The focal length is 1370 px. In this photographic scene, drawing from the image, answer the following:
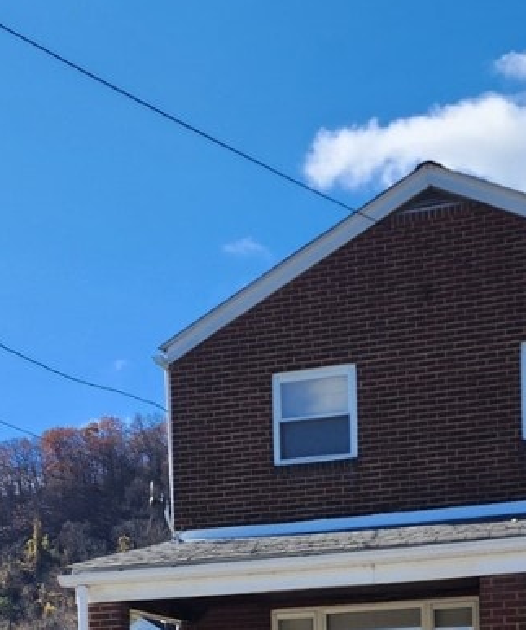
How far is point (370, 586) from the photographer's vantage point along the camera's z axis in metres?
14.3

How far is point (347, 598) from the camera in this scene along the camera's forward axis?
47.7ft

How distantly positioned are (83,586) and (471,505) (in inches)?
159

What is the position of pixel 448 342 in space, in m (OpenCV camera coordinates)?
(1.98, 0.30, 14.50)

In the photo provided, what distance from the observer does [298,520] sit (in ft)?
48.7

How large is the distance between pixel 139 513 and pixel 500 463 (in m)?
62.9

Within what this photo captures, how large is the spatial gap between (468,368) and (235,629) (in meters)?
3.87

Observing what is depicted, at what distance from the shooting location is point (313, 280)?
50.4 ft

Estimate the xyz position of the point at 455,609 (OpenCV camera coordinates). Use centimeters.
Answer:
(202, 309, 1413)

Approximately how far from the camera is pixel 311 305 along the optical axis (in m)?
15.3

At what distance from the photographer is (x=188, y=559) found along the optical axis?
43.8 ft

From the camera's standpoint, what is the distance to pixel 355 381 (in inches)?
587

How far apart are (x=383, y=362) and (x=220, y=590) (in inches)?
128

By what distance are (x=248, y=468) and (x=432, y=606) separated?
259 cm

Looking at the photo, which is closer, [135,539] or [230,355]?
[230,355]

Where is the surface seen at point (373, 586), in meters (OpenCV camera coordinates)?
(1.17, 2.88, 14.30)

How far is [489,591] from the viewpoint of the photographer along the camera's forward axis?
12.0m

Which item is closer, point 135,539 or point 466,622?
point 466,622

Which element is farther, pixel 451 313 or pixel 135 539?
pixel 135 539

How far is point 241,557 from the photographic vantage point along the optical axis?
13.1 metres

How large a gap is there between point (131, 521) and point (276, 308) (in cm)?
6040
